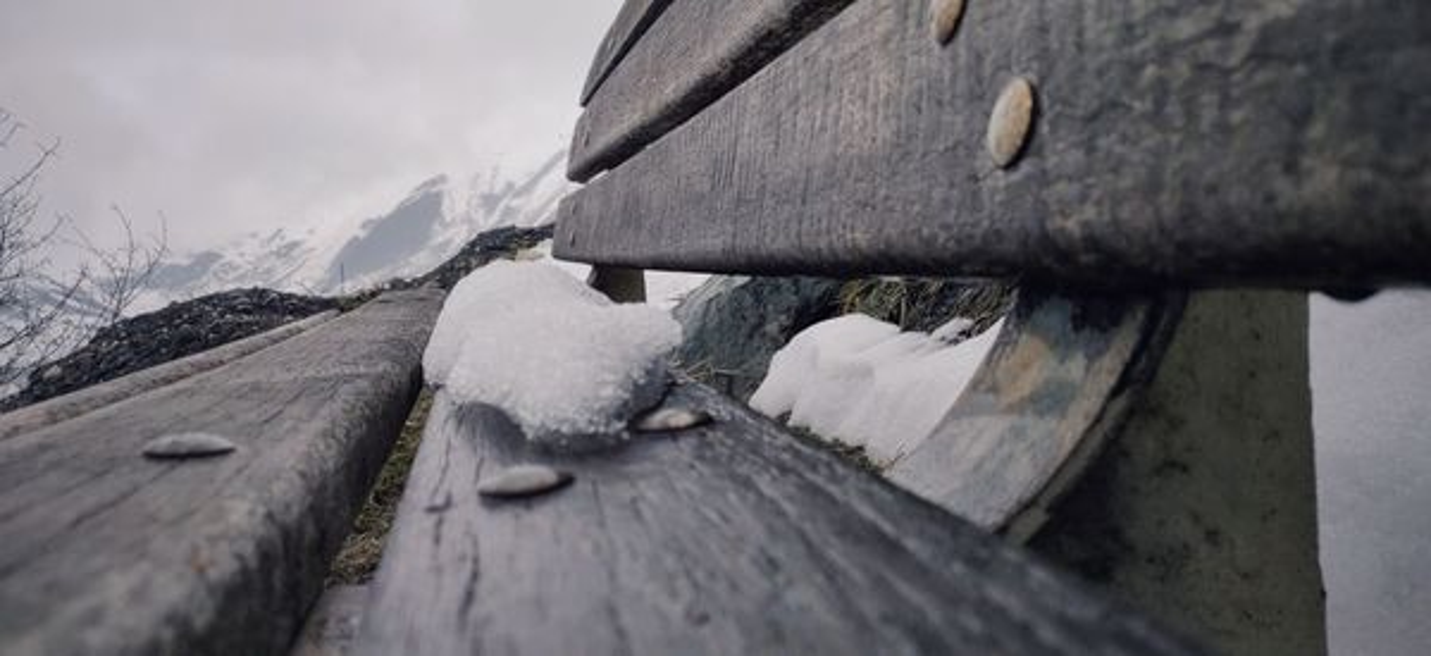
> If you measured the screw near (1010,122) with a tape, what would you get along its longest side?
1.0 inches
